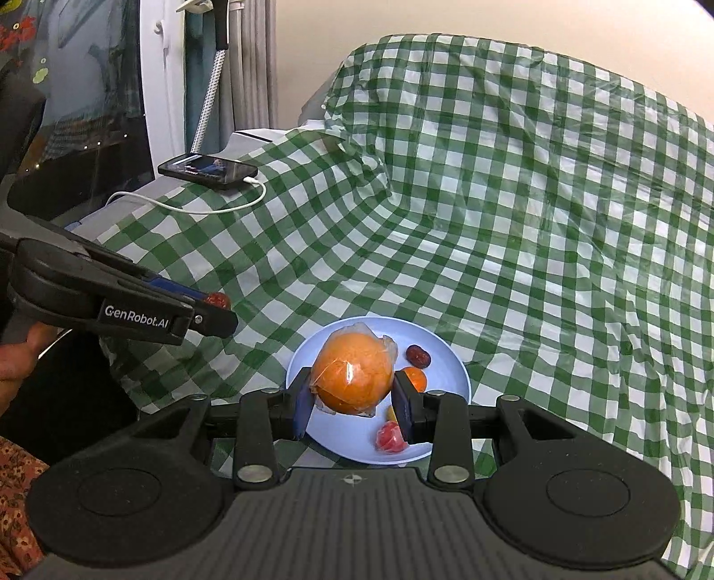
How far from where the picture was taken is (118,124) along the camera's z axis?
1.17 meters

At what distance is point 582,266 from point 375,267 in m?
0.40

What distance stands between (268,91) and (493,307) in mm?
1002

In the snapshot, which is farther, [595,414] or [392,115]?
[392,115]

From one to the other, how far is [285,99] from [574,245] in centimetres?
100.9

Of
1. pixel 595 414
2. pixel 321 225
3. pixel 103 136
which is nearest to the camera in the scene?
pixel 595 414

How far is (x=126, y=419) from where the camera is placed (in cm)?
28.8

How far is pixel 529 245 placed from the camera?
1.913 feet

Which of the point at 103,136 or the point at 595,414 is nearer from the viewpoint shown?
the point at 595,414

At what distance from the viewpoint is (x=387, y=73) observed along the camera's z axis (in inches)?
24.42

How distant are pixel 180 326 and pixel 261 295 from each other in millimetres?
311

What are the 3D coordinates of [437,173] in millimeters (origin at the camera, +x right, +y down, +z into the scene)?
(171, -258, 644)

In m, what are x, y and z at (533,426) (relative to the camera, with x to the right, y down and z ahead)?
(0.048, 0.035, 0.076)

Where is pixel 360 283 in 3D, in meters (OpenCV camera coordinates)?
(0.008, -0.023, 0.516)

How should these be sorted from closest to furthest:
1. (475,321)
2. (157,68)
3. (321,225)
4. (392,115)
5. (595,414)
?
(595,414)
(475,321)
(321,225)
(392,115)
(157,68)

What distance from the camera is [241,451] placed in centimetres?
6.3

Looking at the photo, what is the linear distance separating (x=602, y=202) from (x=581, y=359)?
1.127 ft

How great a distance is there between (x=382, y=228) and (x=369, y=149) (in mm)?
200

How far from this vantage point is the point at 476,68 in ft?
1.79

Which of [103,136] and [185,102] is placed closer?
[185,102]

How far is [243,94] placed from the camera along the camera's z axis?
85.1 centimetres

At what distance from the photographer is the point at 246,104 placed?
894 mm

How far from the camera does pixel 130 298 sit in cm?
10.8
